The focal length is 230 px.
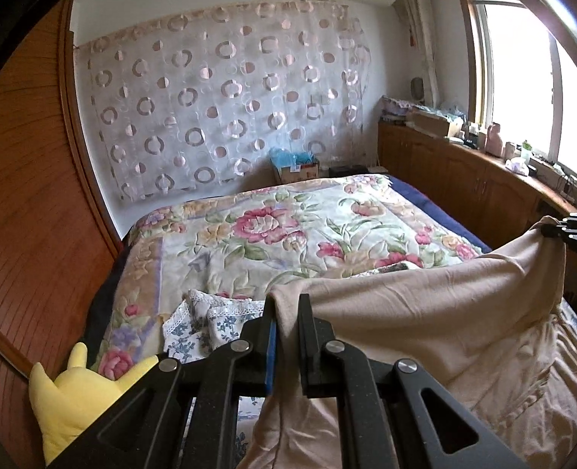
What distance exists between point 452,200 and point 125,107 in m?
2.358

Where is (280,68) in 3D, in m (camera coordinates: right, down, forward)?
(-0.052, -1.196, 1.373)

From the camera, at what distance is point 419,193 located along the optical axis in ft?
3.707

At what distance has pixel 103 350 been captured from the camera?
1.294 feet

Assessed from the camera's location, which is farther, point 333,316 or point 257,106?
point 257,106

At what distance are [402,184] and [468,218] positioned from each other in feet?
1.825

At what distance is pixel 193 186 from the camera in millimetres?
1658

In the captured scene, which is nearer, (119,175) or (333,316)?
(333,316)

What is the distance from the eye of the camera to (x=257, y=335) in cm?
8.4

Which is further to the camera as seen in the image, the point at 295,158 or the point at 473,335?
the point at 295,158

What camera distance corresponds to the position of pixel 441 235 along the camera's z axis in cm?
79.1

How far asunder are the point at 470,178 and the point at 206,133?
1798 millimetres

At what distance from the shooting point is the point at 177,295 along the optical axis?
0.616 metres

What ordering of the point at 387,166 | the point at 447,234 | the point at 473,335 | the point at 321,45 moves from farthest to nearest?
the point at 387,166, the point at 321,45, the point at 447,234, the point at 473,335

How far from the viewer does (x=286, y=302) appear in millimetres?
107

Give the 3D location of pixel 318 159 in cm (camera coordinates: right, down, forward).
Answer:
(23.6, -60.2, 181.1)

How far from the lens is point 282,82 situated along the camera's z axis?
1439 millimetres

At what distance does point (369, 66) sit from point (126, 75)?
72.96 inches

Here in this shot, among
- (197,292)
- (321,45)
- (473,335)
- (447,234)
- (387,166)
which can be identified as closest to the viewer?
(473,335)

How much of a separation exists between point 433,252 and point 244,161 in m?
1.419

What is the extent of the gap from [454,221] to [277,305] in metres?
1.102

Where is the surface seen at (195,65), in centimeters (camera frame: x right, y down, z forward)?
(-62.5, -115.5, 119.1)

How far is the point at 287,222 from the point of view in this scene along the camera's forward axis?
930mm
